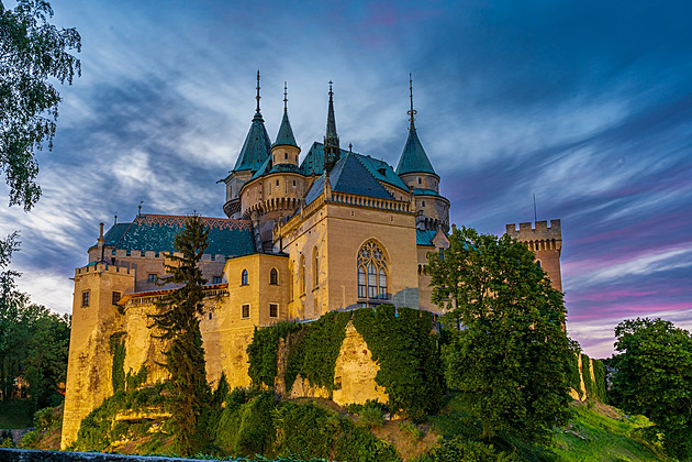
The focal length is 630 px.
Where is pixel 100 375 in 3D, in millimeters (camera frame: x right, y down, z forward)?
(-19716, 11600, 50219)

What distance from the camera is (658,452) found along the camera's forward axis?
50.2 metres

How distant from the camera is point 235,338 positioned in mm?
46062

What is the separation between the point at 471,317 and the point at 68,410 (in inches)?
1396

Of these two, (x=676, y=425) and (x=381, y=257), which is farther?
(x=381, y=257)

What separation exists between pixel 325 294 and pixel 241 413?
938cm

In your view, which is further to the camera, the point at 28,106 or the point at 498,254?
the point at 498,254

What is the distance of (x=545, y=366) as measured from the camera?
3000 centimetres

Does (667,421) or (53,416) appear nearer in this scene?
(667,421)

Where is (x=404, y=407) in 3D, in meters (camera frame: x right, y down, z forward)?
(3.28, 9.83, 34.88)

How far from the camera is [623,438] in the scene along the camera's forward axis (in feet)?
170

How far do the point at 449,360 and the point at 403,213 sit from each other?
1737cm

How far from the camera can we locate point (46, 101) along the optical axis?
72.9 feet

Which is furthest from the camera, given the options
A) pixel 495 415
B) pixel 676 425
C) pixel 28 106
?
pixel 676 425

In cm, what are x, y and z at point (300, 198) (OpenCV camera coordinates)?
(-429, -305, 5891)

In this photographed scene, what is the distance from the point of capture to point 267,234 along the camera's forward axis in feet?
194

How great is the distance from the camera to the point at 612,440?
49.2m

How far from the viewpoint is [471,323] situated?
31.2 metres

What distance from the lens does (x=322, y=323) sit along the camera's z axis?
132ft

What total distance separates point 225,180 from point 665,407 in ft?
171

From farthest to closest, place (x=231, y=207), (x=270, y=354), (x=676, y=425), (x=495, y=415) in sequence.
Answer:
(x=231, y=207) → (x=270, y=354) → (x=676, y=425) → (x=495, y=415)

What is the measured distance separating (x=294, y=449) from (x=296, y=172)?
99.3ft

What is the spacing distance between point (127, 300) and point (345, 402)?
76.4 ft
